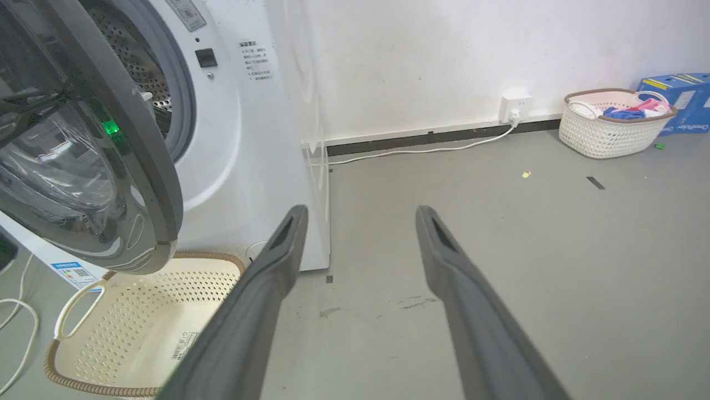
Prompt: Figure out the depth difference between pixel <342, 319> and the closer pixel <279, 23>
In centimeters, please. Reply in plain English.
Response: Something like 22.8 cm.

Prompt: Figure out the depth difference between pixel <526, 41> and the closer pixel <627, 324>
In centimeters, please. Reply in plain English.
Response: Something like 36.9 cm.

Prompt: Figure out the depth difference between pixel <380, 239> and the closer pixel <261, 159>
In centimeters, please. Reply in plain English.
Response: Something like 29.7 cm.

Prompt: At what distance from the camera does pixel <526, 276> appear? In centimeters, please. Reply in plain English.
Response: Approximately 60.6 cm.

